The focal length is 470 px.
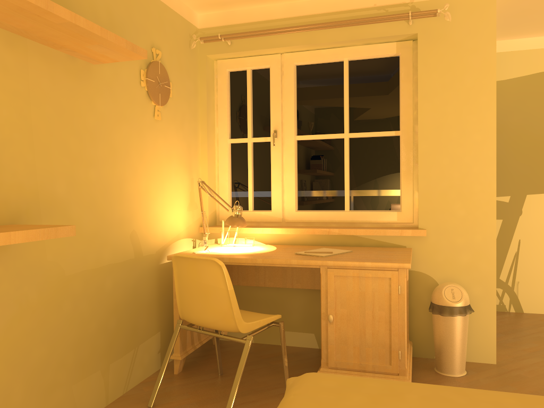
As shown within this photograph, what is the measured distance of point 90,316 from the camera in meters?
2.30

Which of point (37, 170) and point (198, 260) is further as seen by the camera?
point (198, 260)

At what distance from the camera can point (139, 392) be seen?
8.47ft

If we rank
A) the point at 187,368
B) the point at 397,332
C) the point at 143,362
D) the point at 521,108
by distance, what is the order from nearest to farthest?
1. the point at 397,332
2. the point at 143,362
3. the point at 187,368
4. the point at 521,108

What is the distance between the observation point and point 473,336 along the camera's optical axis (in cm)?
298

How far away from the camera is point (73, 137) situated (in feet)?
7.21

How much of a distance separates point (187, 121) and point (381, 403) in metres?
2.37

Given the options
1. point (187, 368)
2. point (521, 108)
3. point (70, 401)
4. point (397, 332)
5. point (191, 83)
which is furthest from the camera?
point (521, 108)

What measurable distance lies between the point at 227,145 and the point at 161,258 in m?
1.06

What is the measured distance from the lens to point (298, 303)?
3.30 m

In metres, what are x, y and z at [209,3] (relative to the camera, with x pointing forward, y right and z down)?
(3.26, -0.43, -1.39)

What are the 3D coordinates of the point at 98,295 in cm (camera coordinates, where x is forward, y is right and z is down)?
(236, -87, 46)

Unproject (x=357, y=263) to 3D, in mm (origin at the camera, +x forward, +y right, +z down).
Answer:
(2475, 451, 314)

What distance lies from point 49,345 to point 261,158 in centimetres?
196

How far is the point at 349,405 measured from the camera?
1.47 metres

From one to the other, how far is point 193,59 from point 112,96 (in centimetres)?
105

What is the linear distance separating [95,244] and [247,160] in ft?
4.87

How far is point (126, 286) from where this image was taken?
8.52 feet

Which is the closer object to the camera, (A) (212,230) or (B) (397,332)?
(B) (397,332)

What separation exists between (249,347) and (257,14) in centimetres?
230

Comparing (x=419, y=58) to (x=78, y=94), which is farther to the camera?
(x=419, y=58)

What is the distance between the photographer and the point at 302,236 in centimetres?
328

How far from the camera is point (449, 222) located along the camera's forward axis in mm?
2999
